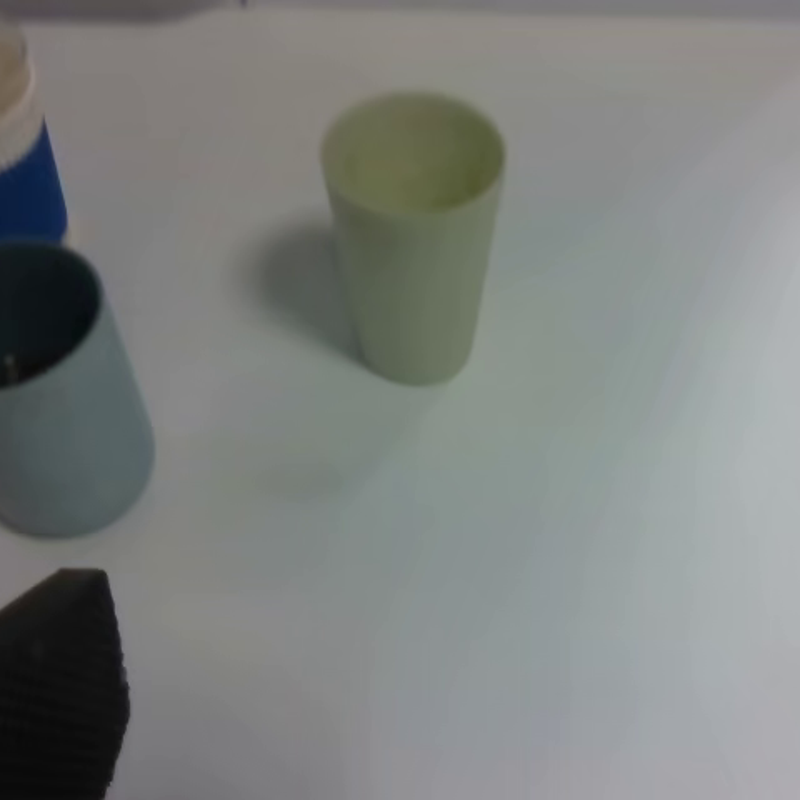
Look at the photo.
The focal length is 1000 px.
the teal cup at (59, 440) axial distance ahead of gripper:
219 millimeters
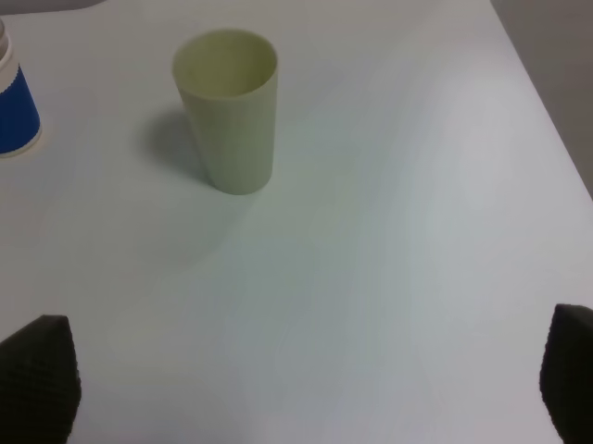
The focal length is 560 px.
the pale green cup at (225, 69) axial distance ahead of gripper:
326 millimeters
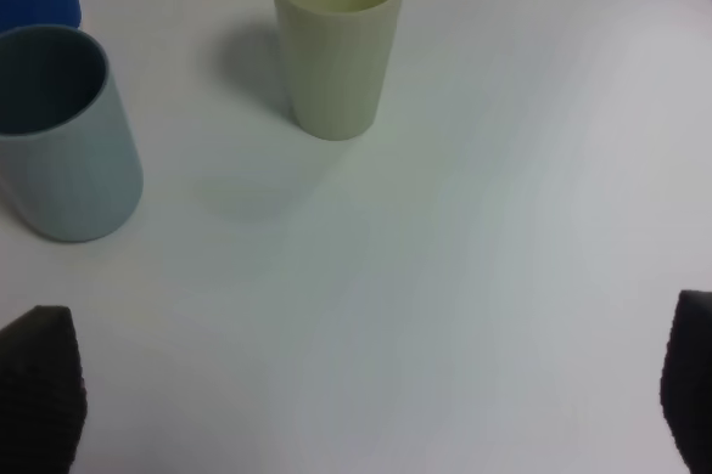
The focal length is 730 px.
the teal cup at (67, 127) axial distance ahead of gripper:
206 millimeters
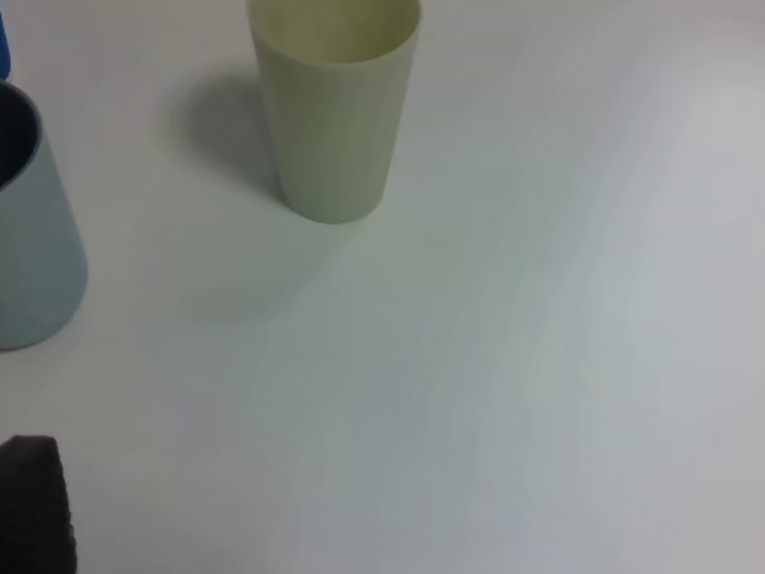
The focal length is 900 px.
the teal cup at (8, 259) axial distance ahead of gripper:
221 millimeters
